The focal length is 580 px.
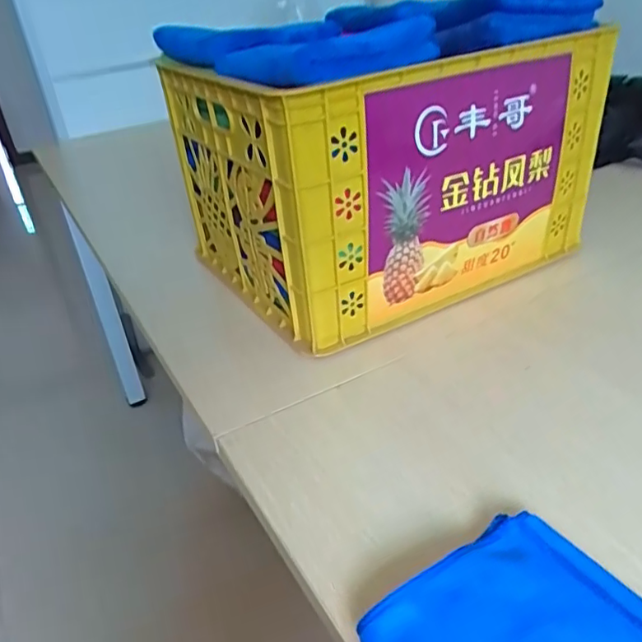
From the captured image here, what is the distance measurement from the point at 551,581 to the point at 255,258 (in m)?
0.496

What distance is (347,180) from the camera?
1.981 feet

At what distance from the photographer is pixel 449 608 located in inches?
14.44

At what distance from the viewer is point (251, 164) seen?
671mm

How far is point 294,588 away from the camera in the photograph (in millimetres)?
996

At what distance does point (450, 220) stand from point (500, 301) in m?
0.149

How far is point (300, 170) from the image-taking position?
1.887 feet

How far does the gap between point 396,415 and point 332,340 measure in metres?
0.143

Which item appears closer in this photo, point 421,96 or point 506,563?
point 506,563

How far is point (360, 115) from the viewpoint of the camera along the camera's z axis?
23.05 inches

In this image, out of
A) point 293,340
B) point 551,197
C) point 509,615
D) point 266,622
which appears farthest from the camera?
point 266,622

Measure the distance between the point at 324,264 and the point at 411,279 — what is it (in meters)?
0.127

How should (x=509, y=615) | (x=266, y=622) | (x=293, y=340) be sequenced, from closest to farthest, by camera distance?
1. (x=509, y=615)
2. (x=293, y=340)
3. (x=266, y=622)

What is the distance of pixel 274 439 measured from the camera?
560 millimetres

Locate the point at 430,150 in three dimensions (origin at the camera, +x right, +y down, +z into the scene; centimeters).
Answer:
(11.9, -18.6, 63.4)

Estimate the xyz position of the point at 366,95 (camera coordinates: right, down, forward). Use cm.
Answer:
(4.6, -22.5, 57.9)

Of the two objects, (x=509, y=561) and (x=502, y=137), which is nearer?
(x=509, y=561)

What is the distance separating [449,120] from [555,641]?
0.497 m

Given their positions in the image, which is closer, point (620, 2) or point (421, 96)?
point (421, 96)

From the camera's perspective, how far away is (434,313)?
74.2 cm

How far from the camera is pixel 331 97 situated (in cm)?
55.1

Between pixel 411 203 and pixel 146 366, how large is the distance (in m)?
1.974

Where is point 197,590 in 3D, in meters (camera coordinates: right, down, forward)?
(-0.219, 0.477, 1.027)
